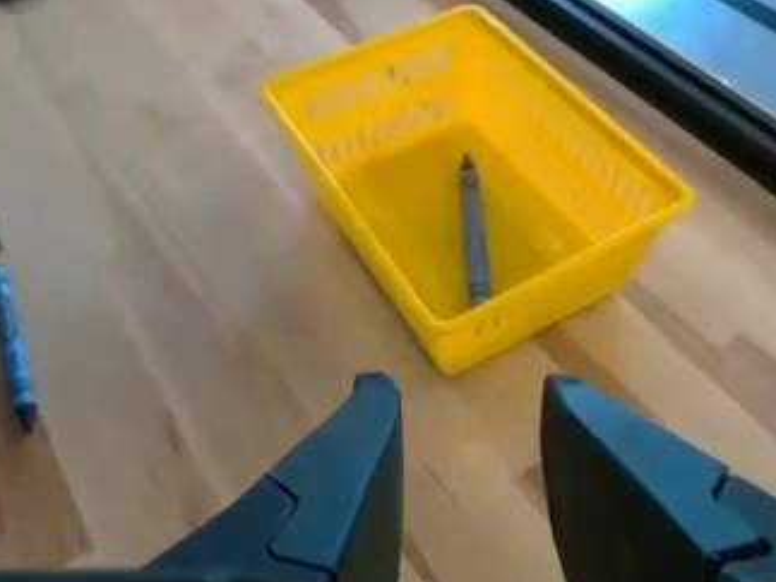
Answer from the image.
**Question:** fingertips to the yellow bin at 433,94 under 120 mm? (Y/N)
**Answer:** N.

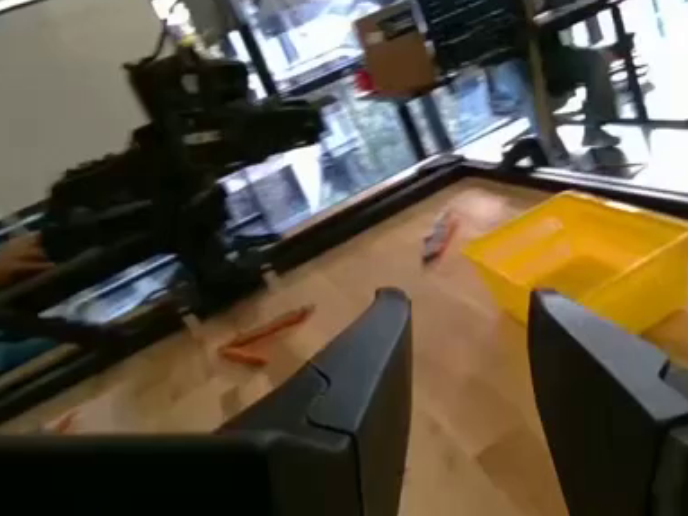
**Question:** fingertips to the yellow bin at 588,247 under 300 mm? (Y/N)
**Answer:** N.

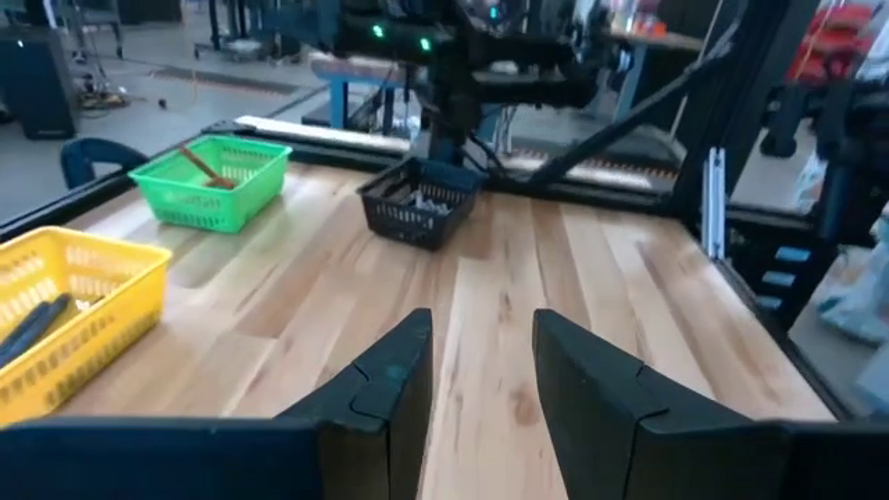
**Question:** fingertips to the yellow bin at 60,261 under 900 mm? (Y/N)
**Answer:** Y.

